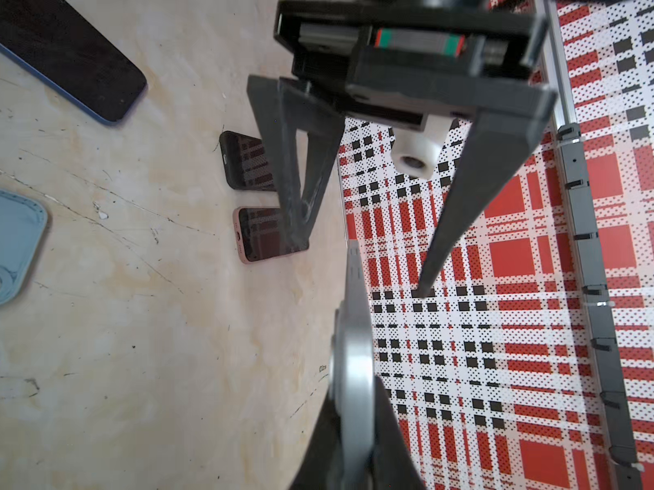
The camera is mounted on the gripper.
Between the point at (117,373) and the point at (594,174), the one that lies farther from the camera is the point at (594,174).
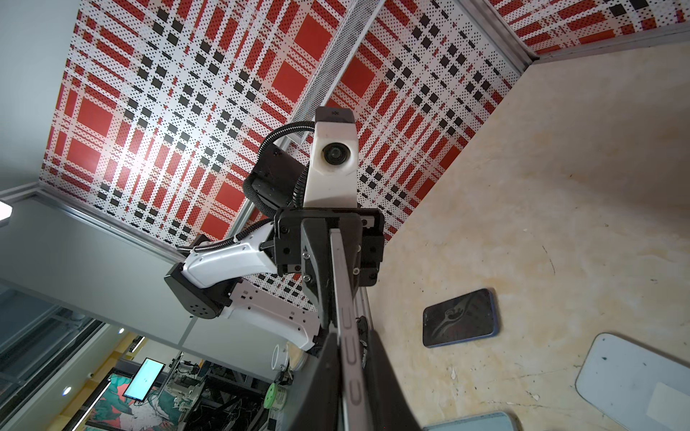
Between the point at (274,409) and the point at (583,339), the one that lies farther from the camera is the point at (274,409).
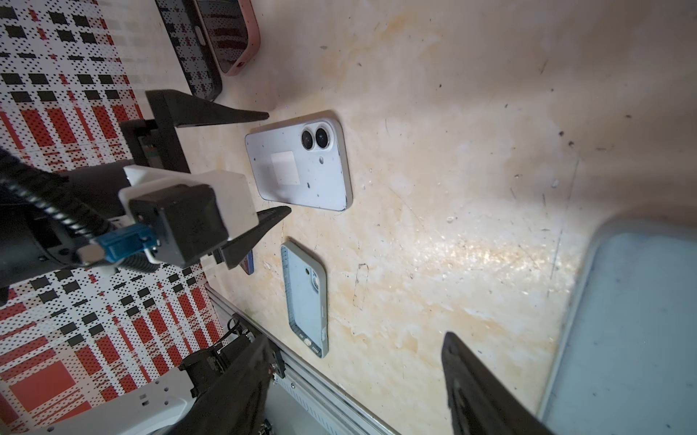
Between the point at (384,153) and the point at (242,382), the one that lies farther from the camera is the point at (384,153).
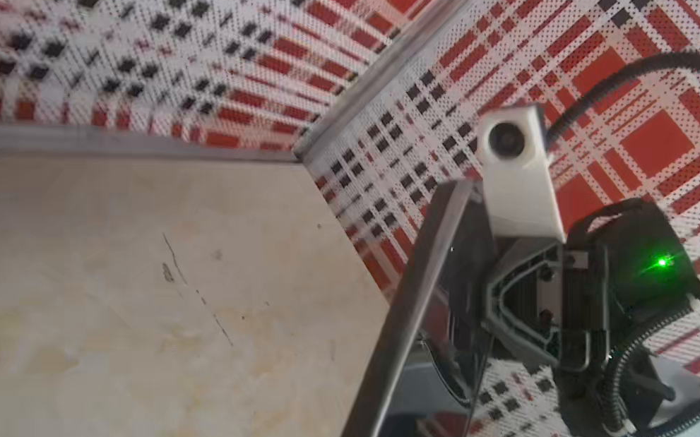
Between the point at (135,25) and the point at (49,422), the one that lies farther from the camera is the point at (135,25).
